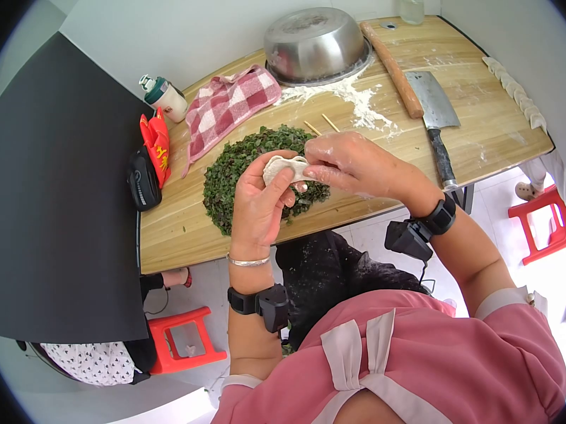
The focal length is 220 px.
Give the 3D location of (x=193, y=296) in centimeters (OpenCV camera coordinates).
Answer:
(-59.0, 54.8, 127.1)

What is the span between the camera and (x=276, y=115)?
0.45 m

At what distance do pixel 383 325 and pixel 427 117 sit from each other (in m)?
0.36

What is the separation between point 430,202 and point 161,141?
533mm

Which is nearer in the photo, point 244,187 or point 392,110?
point 244,187

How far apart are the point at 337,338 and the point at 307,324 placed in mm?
192

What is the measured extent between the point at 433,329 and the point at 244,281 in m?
0.25

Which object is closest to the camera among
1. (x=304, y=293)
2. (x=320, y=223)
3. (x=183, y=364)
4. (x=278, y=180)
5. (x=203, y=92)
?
(x=278, y=180)

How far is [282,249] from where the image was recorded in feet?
1.73

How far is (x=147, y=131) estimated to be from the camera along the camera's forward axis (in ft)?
1.45

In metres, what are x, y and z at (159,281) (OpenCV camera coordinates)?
(-0.687, 0.381, 1.020)

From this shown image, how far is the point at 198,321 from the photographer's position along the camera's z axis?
102.6cm

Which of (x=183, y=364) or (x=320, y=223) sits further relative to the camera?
(x=183, y=364)

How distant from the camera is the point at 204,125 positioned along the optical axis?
48.5 centimetres

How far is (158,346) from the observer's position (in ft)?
2.41

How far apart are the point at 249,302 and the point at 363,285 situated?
0.28 meters

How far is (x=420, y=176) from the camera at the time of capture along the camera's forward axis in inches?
8.47

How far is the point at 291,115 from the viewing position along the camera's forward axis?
0.43 m

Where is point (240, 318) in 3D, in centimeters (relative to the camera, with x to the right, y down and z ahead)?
(-6.3, 15.5, 28.9)

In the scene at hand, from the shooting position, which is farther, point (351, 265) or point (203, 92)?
point (203, 92)

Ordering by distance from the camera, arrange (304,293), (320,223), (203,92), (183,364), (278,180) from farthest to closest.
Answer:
1. (183,364)
2. (203,92)
3. (304,293)
4. (320,223)
5. (278,180)

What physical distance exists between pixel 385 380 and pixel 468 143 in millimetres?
404

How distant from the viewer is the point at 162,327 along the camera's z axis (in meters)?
0.81
